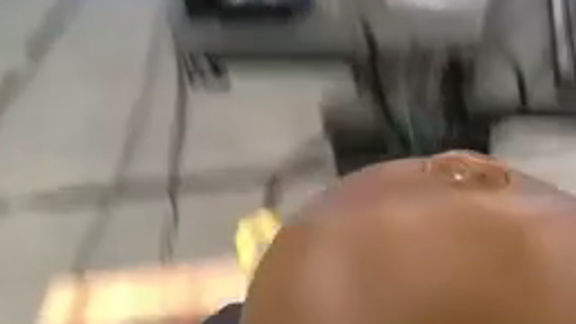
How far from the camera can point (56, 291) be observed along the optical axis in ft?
2.677

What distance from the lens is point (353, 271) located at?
2.73 inches

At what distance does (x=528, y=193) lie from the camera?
0.247ft

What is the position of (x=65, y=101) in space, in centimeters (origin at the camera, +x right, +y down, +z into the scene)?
(-92.7, -24.7, 324.7)

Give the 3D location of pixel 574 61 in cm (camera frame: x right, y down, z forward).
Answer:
(38.4, -13.5, 93.9)

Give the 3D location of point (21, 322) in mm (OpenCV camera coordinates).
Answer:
(-731, 450, 2079)

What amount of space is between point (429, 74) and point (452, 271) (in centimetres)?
87.2

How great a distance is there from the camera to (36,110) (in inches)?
125.94

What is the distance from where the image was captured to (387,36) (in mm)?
944

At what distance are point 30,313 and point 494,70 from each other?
1.600 meters

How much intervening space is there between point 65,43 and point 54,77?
37.4cm

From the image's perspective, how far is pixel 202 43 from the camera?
1.054 metres

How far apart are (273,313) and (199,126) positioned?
2876 mm

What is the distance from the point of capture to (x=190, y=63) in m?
1.074

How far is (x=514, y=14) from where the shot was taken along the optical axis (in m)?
1.131

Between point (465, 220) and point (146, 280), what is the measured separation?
2.524ft

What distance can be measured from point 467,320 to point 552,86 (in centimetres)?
94.3

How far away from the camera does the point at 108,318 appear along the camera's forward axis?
75.8cm
